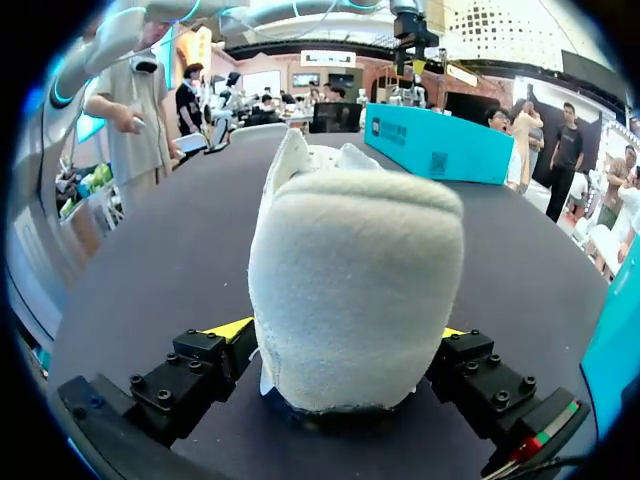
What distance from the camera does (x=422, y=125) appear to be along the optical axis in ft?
1.067

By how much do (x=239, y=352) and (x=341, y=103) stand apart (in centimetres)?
195.1

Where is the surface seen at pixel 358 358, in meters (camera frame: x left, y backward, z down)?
(-0.007, -0.054, 0.032)

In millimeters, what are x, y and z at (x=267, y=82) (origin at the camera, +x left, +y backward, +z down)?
(1998, -4698, -4924)

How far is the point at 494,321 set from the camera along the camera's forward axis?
0.442 feet

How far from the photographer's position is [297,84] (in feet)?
16.333

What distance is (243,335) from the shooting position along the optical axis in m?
0.090

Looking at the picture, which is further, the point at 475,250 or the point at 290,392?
the point at 475,250

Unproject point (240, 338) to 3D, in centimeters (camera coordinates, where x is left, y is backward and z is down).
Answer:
(4.4, -8.6, 4.4)

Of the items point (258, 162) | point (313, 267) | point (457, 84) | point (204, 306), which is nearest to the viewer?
point (313, 267)

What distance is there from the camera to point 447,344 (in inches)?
2.74

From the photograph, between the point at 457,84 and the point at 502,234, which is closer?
the point at 502,234

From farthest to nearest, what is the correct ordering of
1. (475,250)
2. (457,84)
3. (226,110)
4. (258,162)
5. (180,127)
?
(457,84)
(226,110)
(180,127)
(258,162)
(475,250)

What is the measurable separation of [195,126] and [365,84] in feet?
18.699

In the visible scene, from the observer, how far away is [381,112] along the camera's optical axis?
0.474 m

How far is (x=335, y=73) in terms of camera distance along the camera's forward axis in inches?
192.65

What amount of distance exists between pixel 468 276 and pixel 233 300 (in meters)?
0.219

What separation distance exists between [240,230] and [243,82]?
277.28 inches

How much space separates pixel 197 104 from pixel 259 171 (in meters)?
2.508

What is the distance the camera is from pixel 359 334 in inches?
2.06

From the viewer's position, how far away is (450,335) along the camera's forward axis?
0.077 m

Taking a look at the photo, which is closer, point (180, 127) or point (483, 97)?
point (180, 127)

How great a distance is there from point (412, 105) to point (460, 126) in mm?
4294
